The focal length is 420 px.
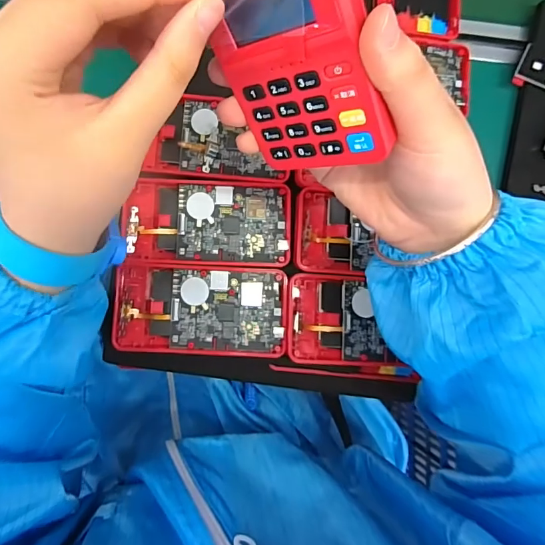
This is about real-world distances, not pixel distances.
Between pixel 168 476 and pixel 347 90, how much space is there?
0.243m

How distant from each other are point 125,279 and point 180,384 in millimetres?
201

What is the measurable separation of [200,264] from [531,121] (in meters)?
0.335

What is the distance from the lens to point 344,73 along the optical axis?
15.7 centimetres

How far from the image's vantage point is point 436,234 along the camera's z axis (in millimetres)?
222

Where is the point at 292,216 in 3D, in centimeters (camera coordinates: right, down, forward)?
(1.2, -4.3, 30.9)

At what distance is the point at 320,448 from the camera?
1.405 ft

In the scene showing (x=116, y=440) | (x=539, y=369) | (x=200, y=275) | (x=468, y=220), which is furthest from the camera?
(x=116, y=440)

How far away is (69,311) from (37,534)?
13.6 centimetres

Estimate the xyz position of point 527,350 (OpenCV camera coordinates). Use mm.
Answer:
(122, 36, 239)

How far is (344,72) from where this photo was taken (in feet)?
0.514

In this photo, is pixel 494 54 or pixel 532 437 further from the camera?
pixel 494 54

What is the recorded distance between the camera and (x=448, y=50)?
339 millimetres

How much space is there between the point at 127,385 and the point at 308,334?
241 millimetres

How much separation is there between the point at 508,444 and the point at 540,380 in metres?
0.042

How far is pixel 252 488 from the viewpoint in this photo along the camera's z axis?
0.980ft

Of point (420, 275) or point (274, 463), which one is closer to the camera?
point (420, 275)

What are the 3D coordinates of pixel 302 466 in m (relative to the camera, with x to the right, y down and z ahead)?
(0.016, 0.128, 0.308)

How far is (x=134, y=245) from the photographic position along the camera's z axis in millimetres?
289

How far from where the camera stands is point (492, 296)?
214 mm

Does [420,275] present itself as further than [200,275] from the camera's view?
No

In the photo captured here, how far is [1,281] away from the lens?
16.8 centimetres

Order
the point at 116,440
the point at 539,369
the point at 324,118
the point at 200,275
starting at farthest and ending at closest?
the point at 116,440
the point at 200,275
the point at 539,369
the point at 324,118
